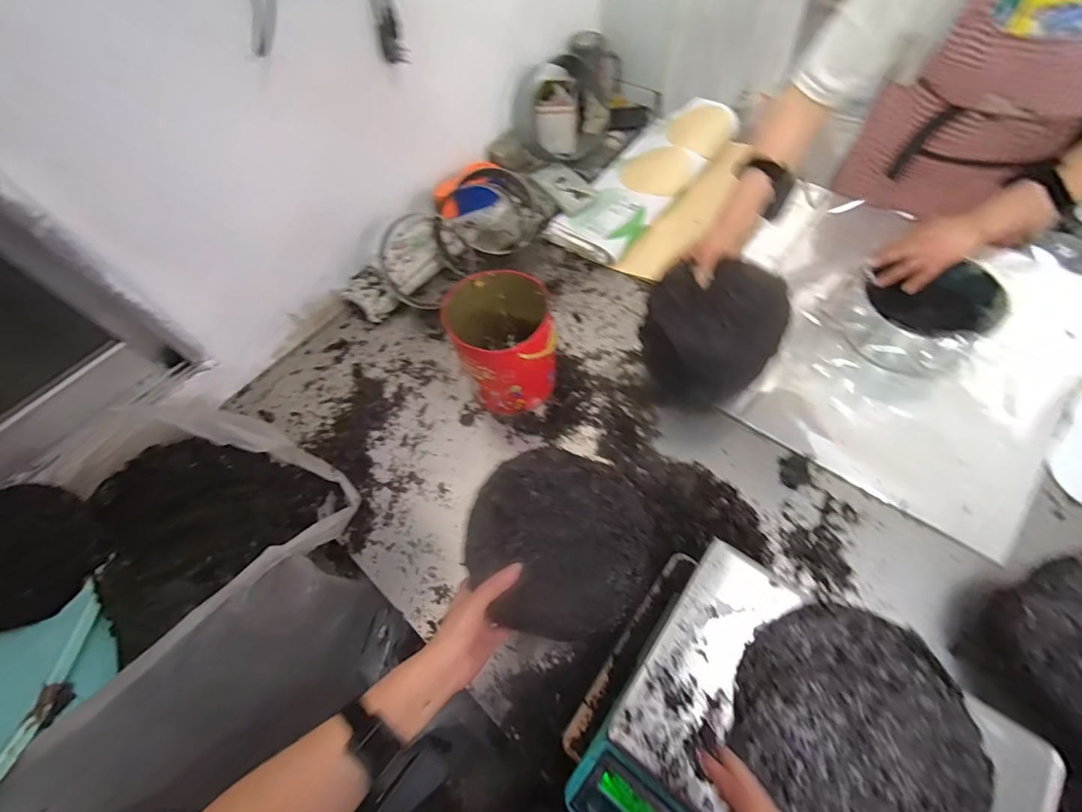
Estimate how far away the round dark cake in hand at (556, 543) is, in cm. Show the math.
Opposite edges: (464, 541), (657, 541)
Actual size ≈ 21.4 cm
Apparent size = 657 - 464 = 193 px
Focal length ≈ 480 px
Distance from the camera = focal length * actual size / apparent size = 480 * 21.4 / 193 = 53.2 cm
